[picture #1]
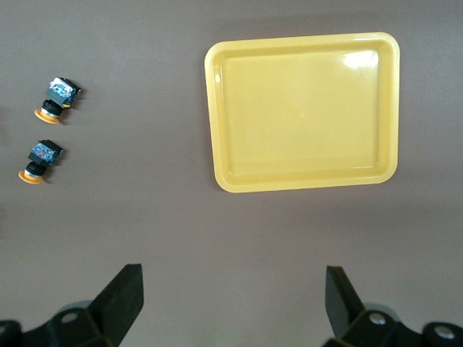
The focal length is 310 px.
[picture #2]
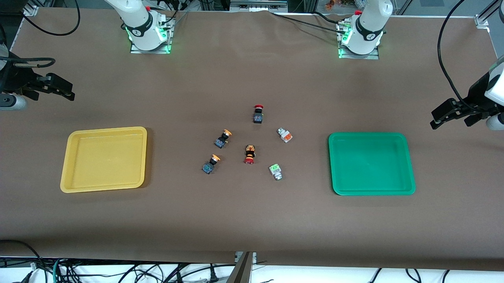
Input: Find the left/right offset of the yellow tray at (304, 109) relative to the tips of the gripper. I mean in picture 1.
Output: 0.100 m right
